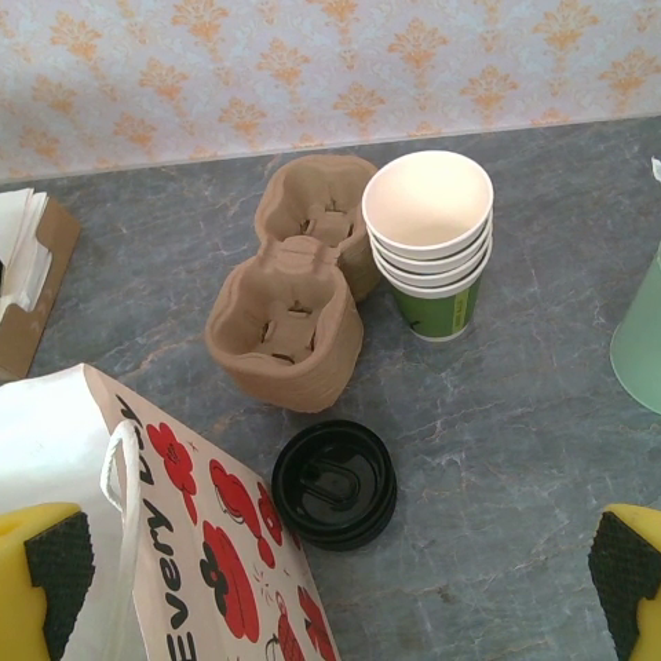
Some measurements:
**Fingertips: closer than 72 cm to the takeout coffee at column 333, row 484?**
Yes

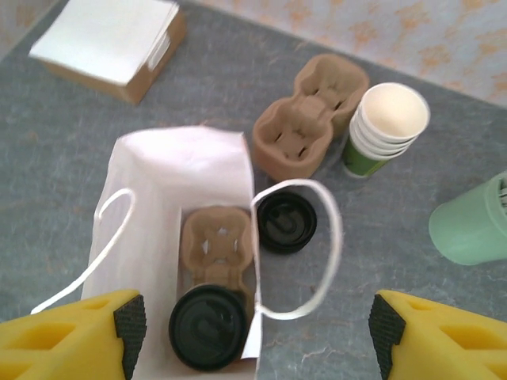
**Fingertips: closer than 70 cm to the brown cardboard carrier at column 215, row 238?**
Yes

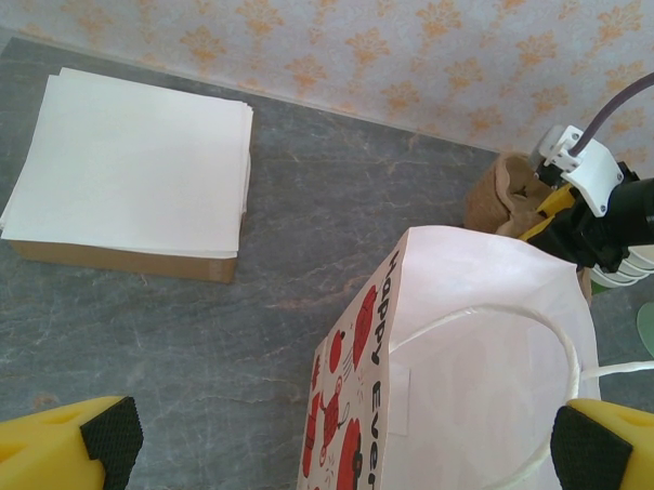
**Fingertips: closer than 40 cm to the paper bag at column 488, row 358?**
Yes

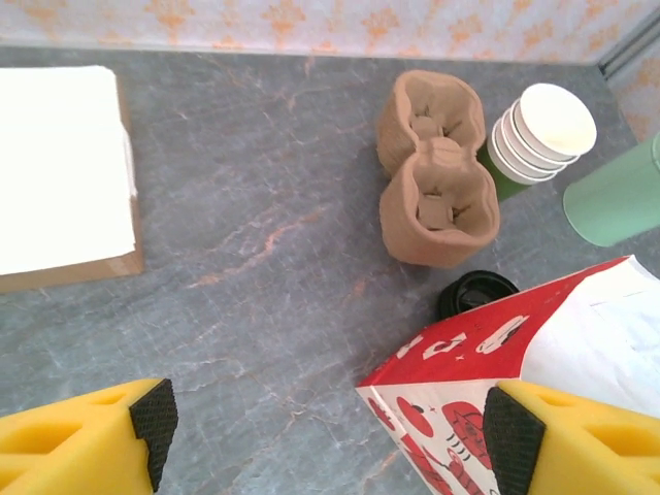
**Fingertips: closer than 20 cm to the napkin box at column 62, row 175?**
No

